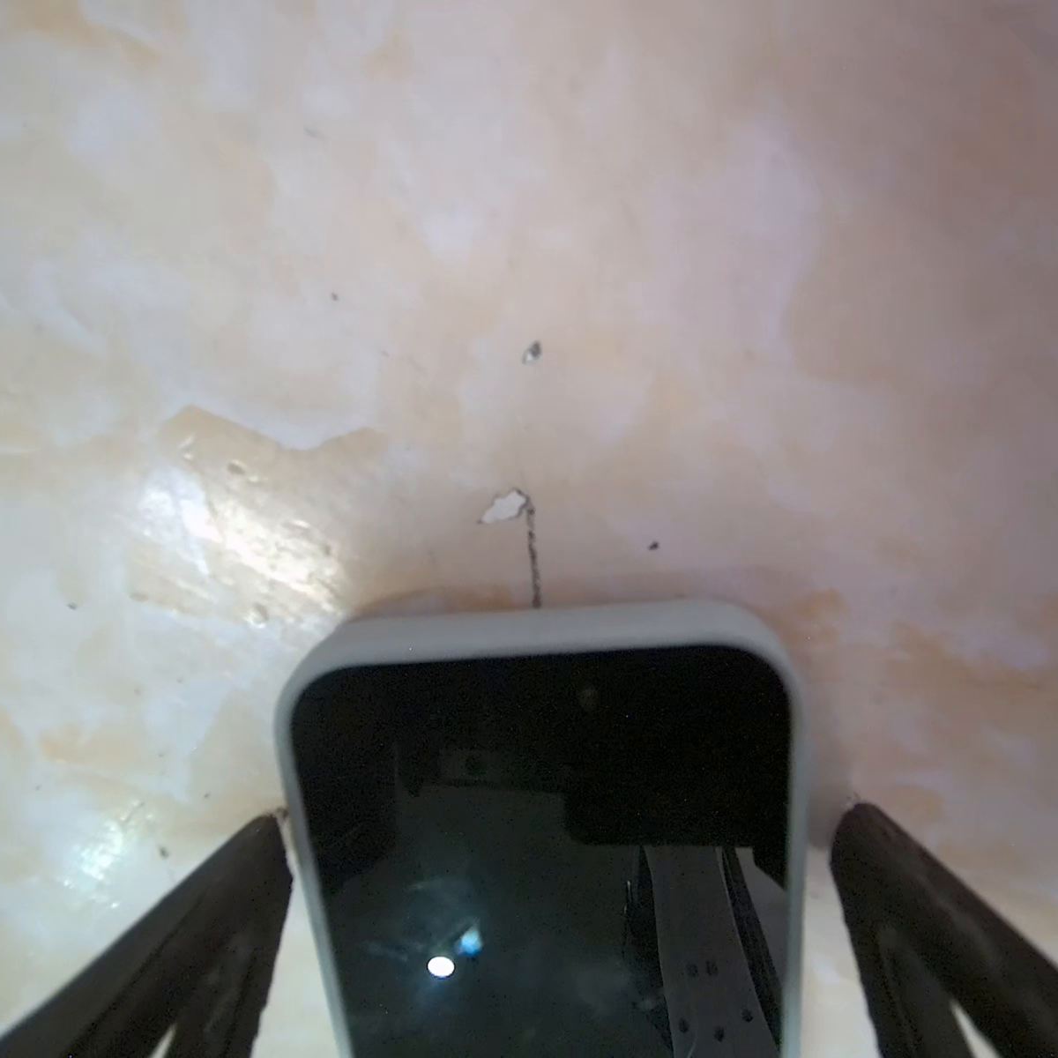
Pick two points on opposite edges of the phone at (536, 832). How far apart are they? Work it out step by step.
True size ≈ 7.5 cm
Edges: (296, 838), (803, 827)
Size in the image = √((803 − 296)² + (838 − 827)²) = 507 px
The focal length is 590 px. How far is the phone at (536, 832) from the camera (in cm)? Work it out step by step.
Distance = focal length × true size / size in the image = 590 × 7.5 / 507 = 8.7 cm
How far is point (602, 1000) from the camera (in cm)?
9.6
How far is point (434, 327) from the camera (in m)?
0.08
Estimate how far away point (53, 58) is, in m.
0.07
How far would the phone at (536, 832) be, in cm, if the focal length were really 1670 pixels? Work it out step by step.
Distance = focal length × true size / size in the image = 1670 × 7.5 / 507 = 24.7 cm
